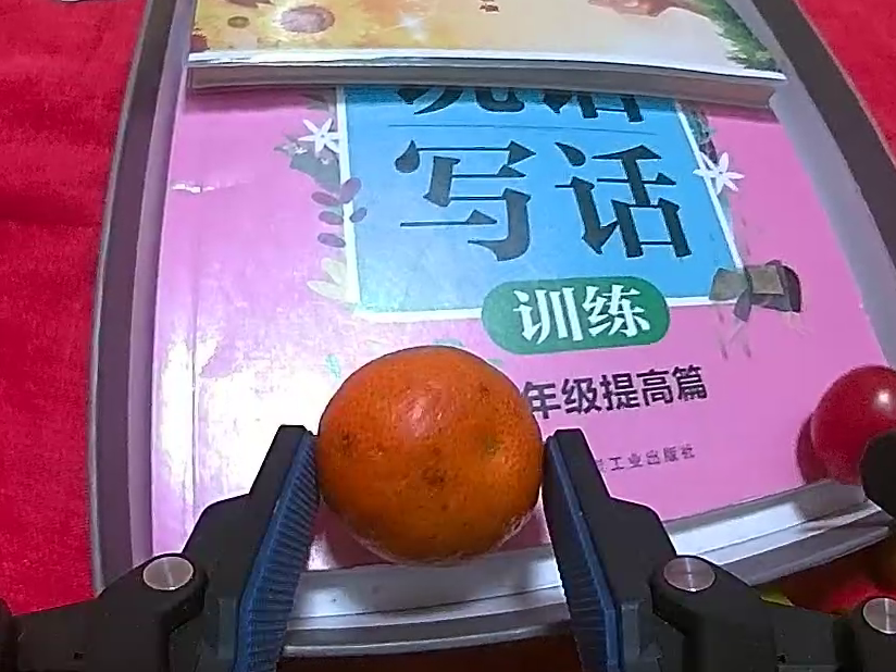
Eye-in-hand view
**Question:** Which is nearer to bumping into the top border of the picture: the pink book or the orange mandarin at pixel (432,453)?
A. the orange mandarin
B. the pink book
**Answer:** B

**Question:** Does the right side of the frame lie nearer to the grey tray at pixel (125,224) than the left side does?
A. yes
B. no
**Answer:** B

**Question:** If the orange mandarin at pixel (432,453) and the pink book swapped places, would the orange mandarin at pixel (432,453) look bigger to the camera afterward?
A. yes
B. no
**Answer:** B

**Question:** After img = np.flipud(img), which side of the pink book is the orange mandarin at pixel (432,453) on, left or right?
A. right
B. left
**Answer:** A

**Question:** To guard the pink book against a sideways collision with the orange mandarin at pixel (432,453), on which side of the pink book should a bumper go, right or left?
A. left
B. right
**Answer:** B

**Question:** If a sonar at the camera pinged, whose echo would come back last, the orange mandarin at pixel (432,453) or the pink book?
A. the pink book
B. the orange mandarin
**Answer:** A

